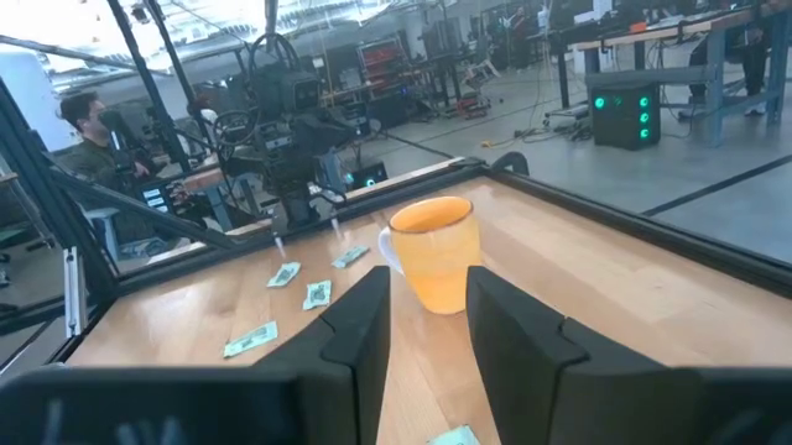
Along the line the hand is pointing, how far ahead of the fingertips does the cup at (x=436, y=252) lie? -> 24.5cm along the approach axis.
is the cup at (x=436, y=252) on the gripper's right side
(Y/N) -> Y
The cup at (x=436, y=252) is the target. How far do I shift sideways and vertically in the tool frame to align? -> Shift 2.6cm to the right and 10.3cm down.
